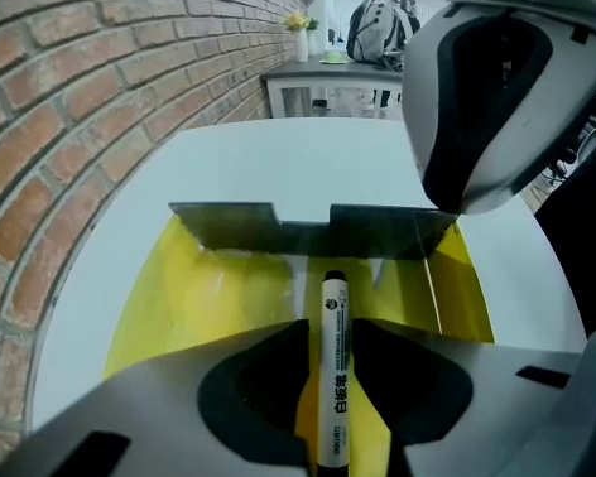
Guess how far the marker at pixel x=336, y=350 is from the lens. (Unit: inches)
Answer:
3.8
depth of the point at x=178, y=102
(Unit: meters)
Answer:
0.337
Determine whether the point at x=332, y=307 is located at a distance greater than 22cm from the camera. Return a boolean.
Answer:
False
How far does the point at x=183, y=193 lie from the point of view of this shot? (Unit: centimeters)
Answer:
21.8
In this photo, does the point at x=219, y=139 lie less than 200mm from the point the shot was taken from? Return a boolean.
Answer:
False
